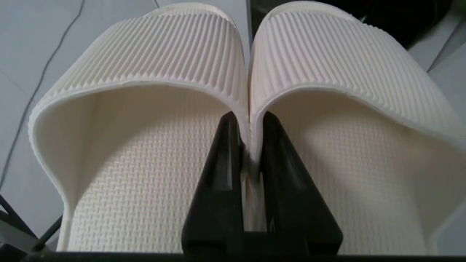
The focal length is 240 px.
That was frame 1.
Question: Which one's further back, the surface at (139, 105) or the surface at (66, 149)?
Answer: The surface at (139, 105)

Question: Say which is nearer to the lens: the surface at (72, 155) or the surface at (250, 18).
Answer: The surface at (72, 155)

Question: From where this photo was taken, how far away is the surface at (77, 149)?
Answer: Approximately 167 mm

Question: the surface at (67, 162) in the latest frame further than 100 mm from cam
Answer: Yes

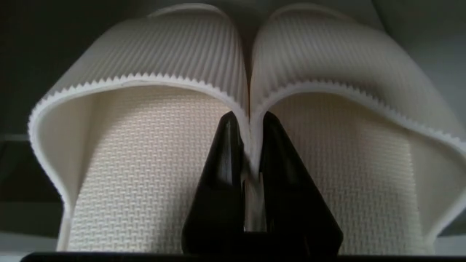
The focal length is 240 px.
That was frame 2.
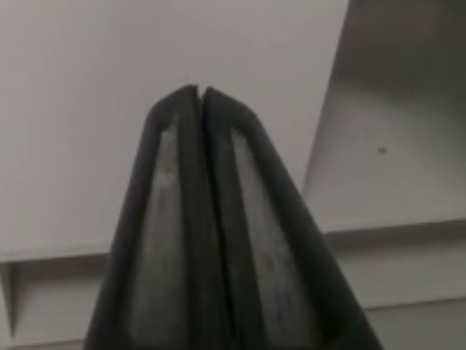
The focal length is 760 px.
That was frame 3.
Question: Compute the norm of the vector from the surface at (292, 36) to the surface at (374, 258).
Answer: Approximately 397 mm

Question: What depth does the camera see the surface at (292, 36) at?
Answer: Approximately 523 mm

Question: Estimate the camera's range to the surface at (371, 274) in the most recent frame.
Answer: Approximately 842 mm

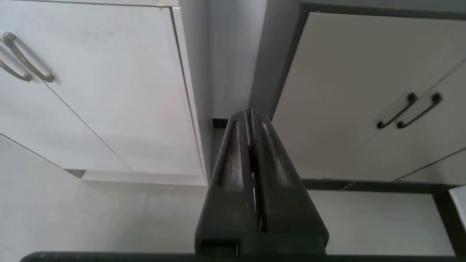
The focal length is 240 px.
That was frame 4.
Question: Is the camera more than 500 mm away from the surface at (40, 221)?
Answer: Yes

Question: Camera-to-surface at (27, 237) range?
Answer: Approximately 938 mm

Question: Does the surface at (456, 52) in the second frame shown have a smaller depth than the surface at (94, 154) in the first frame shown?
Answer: No

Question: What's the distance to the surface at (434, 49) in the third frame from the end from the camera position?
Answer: Approximately 273 mm

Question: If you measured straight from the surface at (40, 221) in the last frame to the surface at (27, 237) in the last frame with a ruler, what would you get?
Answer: Approximately 63 mm

